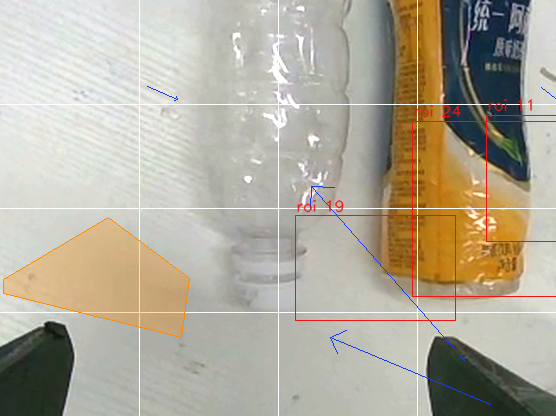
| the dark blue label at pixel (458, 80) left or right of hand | Right |
